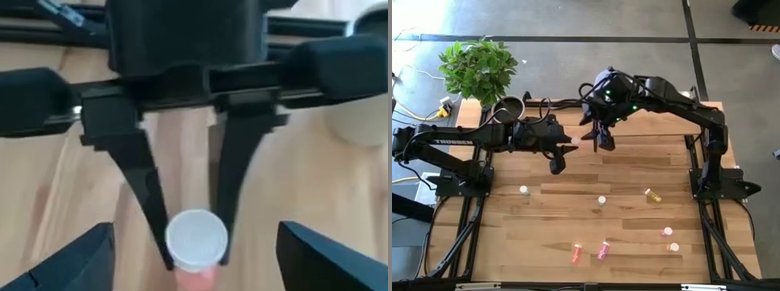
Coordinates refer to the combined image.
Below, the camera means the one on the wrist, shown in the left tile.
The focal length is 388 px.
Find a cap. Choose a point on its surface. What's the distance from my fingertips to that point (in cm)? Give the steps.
Where the fingertips would meet: pixel (203, 237), depth ~ 10.9 cm
Cap: pixel (196, 239), depth ~ 16.5 cm
Forward = object depth - fingertip depth = 16.5 - 10.9 = 5.6 cm
Right of the fingertips ~ 0.2 cm
Down from the fingertips ~ 1.1 cm
Total distance = sqrt(forward**2 + right**2 + down**2) = sqrt(5.6**2 + 0.2**2 + 1.1**2) = 5.7 cm
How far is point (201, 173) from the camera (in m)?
0.496
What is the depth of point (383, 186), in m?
0.478
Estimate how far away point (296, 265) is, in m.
0.093
